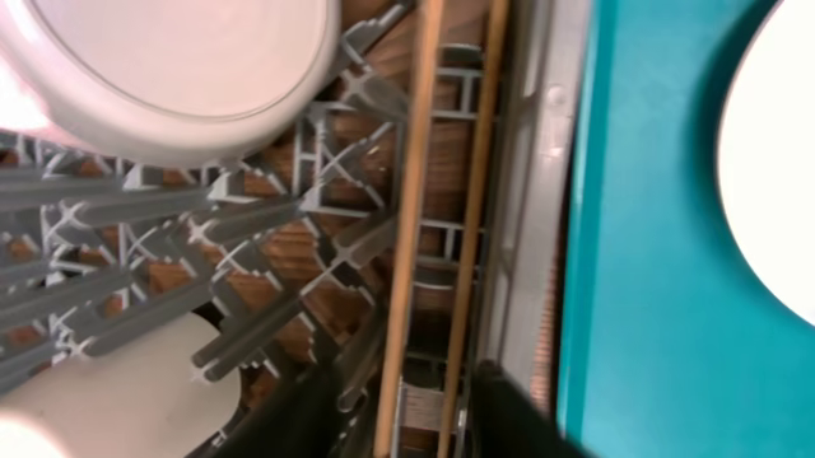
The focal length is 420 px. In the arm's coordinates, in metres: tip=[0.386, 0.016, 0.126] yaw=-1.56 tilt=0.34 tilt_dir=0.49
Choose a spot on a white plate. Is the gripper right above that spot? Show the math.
White plate: at (768, 120)
Where the gripper would land: (443, 262)
Gap right in the image ≈ 0.137 m
Gap up in the image ≈ 0.070 m
Image right, in the arm's axes = (cos(yaw), sin(yaw)) = (cos(-1.56), sin(-1.56)) = (0.011, -1.000)
Image up, in the arm's axes = (-sin(yaw), cos(yaw)) = (1.000, 0.011)
Move = gap right × image right + gap up × image up = 0.137 × (0.011, -1.000) + 0.070 × (1.000, 0.011) = (0.072, -0.136) m
New position = tip + move = (0.386, 0.016) + (0.072, -0.136) = (0.458, -0.120) m
Distance to move = √(0.072² + (-0.136)²) = 0.154 m
Lined up (within 0.02 m)? 0.154 ≥ 0.02, so no
